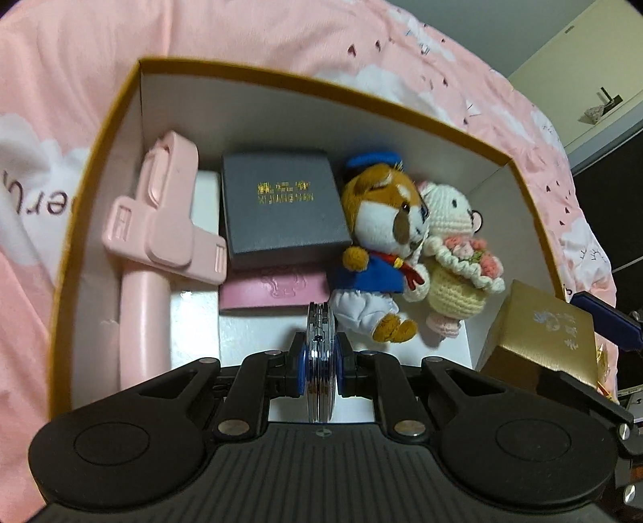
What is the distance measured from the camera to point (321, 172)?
0.19m

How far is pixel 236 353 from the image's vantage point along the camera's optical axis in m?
0.18

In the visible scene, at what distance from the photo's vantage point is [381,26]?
0.38 meters

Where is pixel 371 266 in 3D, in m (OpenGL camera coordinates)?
(0.030, 0.001, -0.185)

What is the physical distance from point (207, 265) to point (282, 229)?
4.7 cm

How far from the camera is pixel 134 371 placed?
115mm

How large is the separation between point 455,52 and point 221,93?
2.573 feet

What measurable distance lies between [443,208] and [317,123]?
0.12 m

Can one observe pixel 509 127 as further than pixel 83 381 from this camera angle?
Yes

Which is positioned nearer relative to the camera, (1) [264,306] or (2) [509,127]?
(1) [264,306]

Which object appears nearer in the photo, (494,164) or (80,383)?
(80,383)

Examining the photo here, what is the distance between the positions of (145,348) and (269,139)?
0.14m

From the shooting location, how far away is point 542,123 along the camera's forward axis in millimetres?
678

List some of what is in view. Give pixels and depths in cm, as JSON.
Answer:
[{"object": "shiny disc", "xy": [319, 342], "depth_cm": 13.2}, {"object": "box", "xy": [281, 80], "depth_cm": 13.9}, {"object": "plush dog", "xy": [382, 241], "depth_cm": 18.0}]

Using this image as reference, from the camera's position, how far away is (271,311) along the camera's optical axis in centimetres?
20.0

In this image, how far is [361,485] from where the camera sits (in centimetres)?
4.4

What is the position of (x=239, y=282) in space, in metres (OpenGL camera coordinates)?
(-0.053, -0.008, -0.185)

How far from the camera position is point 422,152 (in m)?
0.20
